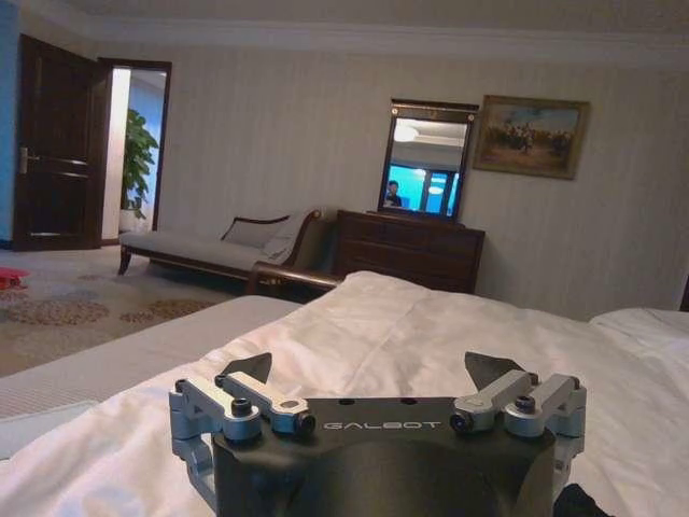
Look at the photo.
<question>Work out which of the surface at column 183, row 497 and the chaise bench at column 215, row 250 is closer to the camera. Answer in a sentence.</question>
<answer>Looking at the surface at column 183, row 497 and the chaise bench at column 215, row 250, what sits nearer the lens is the surface at column 183, row 497.</answer>
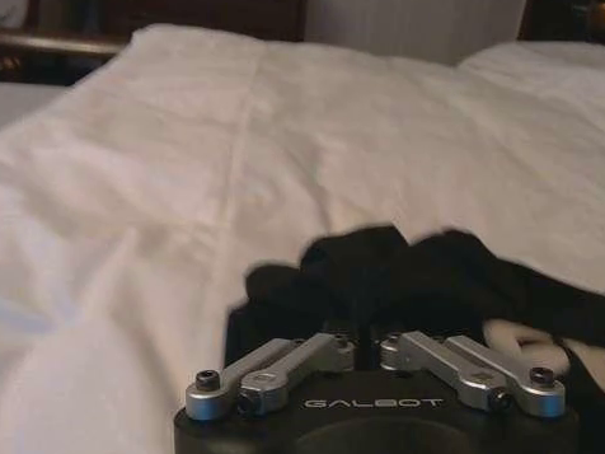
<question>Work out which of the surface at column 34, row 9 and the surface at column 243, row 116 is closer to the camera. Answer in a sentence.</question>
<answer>Looking at the surface at column 34, row 9 and the surface at column 243, row 116, what sits nearer the lens is the surface at column 243, row 116.</answer>
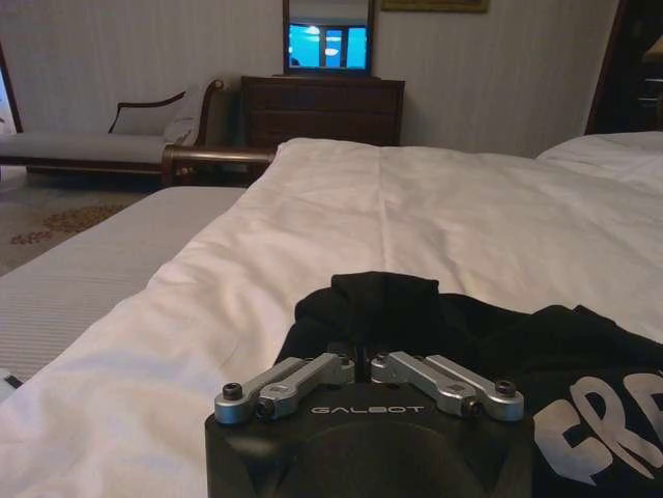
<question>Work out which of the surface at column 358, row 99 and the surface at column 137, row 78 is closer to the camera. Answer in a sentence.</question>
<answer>Looking at the surface at column 358, row 99 and the surface at column 137, row 78, what sits nearer the lens is the surface at column 358, row 99.</answer>
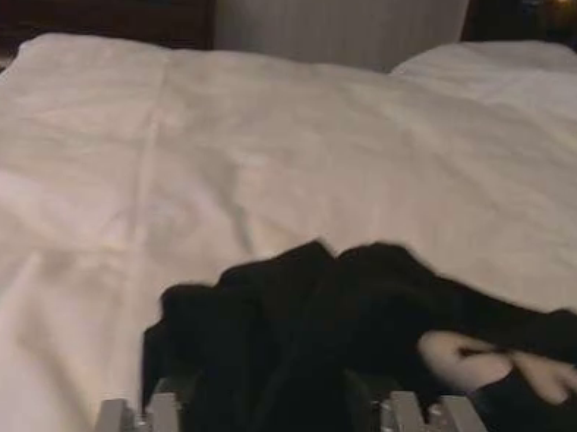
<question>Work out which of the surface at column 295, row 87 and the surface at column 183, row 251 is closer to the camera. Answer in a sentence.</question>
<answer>Looking at the surface at column 295, row 87 and the surface at column 183, row 251, what sits nearer the lens is the surface at column 183, row 251.</answer>
